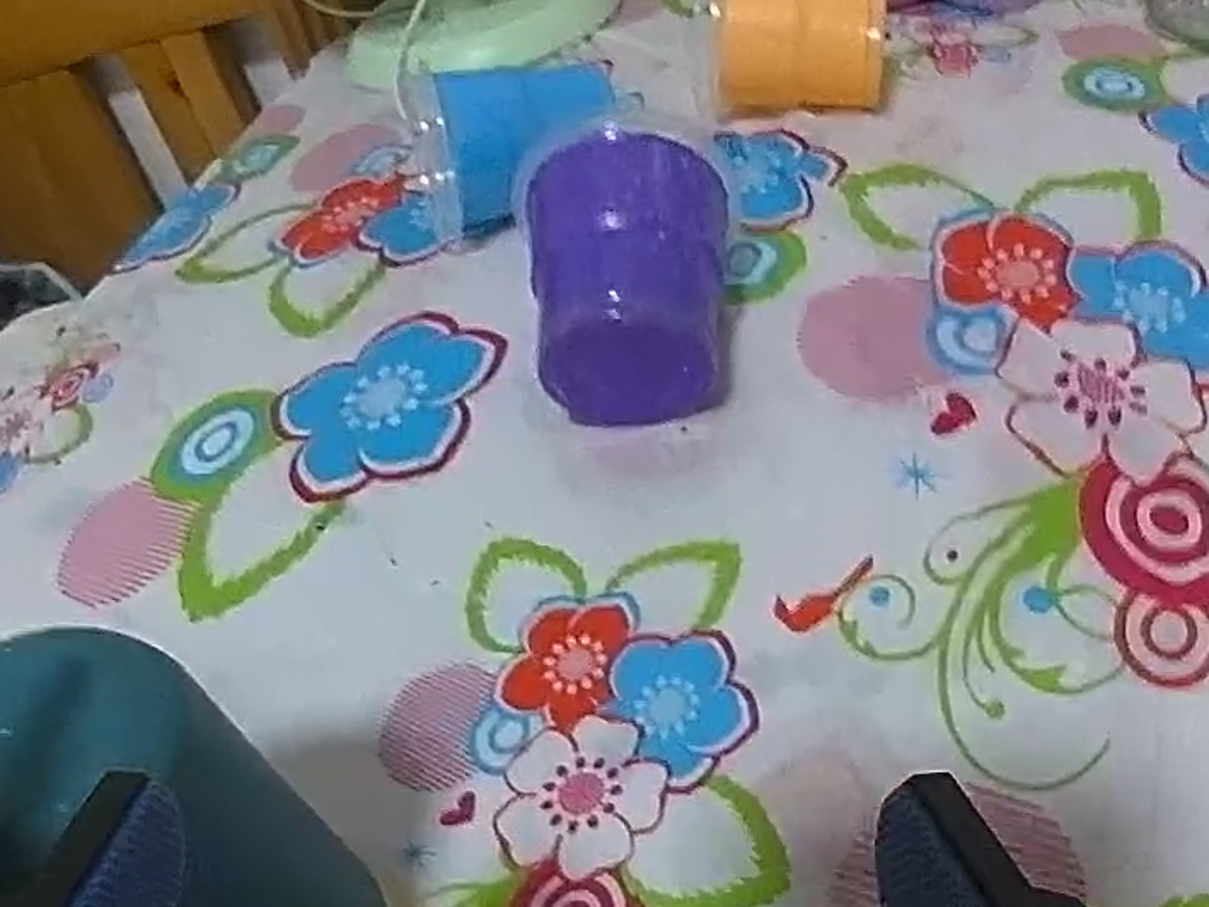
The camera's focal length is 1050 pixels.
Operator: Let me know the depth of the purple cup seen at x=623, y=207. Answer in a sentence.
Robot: From the lens, the purple cup seen at x=623, y=207 is about 306 millimeters away.
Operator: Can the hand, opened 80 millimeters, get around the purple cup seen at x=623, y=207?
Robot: yes
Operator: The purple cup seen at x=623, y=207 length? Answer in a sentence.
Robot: In real life, the purple cup seen at x=623, y=207 is about 99 millimeters long.
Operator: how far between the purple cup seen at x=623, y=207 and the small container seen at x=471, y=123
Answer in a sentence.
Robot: A straight line from the purple cup seen at x=623, y=207 to the small container seen at x=471, y=123 would be 114 millimeters long.
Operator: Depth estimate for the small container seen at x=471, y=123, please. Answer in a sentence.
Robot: By my estimate, the small container seen at x=471, y=123 is 390 millimeters from the camera.
